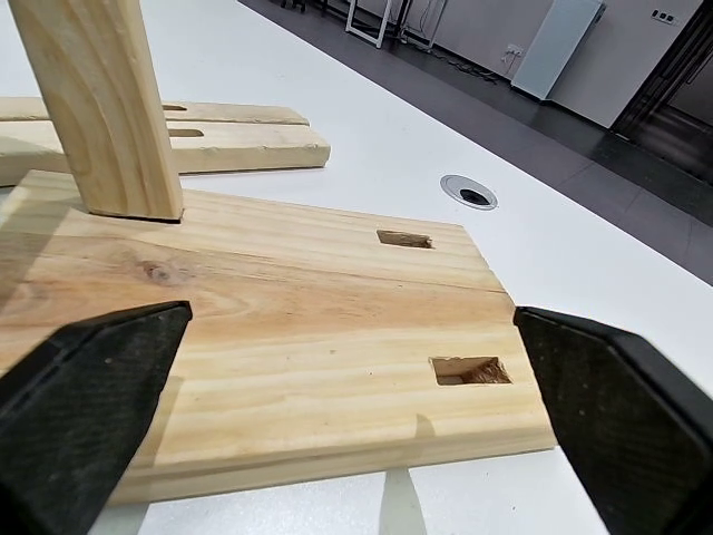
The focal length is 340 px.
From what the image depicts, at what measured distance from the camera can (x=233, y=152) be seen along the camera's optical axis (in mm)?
235

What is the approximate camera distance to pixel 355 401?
0.394 ft

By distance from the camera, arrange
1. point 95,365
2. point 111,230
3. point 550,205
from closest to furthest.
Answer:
point 95,365 < point 111,230 < point 550,205

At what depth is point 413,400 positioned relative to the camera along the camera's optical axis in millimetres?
126

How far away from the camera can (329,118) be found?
1.179 ft

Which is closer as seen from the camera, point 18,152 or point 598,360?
point 598,360

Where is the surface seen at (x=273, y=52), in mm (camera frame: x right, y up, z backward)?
(-112, 325, -468)

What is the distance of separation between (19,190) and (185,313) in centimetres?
13.4

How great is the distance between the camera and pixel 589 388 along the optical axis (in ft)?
0.222

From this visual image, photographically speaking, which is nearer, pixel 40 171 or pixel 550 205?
pixel 40 171

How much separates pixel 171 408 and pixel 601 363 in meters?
0.113

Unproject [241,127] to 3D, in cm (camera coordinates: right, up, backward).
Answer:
(-8.6, 12.2, -25.7)

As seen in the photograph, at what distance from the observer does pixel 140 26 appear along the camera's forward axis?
127mm

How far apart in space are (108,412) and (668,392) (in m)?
0.098

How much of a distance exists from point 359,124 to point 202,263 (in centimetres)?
28.7

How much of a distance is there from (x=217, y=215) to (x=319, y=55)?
47.6 cm

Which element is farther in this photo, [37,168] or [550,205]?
[550,205]

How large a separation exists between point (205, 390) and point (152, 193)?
9.8 cm

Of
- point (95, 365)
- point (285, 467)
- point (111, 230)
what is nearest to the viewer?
point (95, 365)

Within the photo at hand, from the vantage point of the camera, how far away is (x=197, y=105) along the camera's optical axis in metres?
0.263

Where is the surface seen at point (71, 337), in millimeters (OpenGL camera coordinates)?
(-52, -9, -62)

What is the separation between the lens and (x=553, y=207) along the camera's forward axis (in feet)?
1.158

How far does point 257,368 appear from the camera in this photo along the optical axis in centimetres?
12.0
